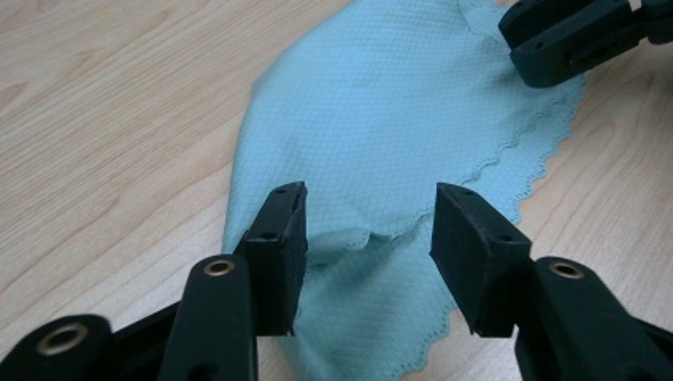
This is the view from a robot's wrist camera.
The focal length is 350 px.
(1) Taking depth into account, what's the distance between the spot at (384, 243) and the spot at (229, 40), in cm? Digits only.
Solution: 14.3
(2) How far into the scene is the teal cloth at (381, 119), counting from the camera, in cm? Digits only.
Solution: 16.1
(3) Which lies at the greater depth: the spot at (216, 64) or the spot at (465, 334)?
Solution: spot at (216, 64)
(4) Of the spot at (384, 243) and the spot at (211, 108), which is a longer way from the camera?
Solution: spot at (211, 108)
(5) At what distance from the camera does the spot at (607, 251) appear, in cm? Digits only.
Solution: 13.2
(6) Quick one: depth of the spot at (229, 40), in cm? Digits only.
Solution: 19.2
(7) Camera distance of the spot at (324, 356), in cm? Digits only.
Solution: 11.3
